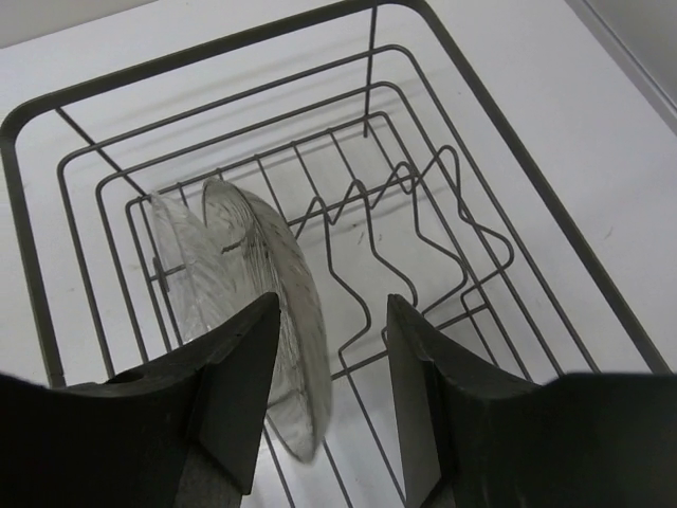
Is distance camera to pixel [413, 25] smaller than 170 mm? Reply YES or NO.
NO.

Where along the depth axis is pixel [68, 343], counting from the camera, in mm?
286 mm.

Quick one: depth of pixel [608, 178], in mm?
342 mm.

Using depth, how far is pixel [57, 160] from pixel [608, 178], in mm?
451 mm.

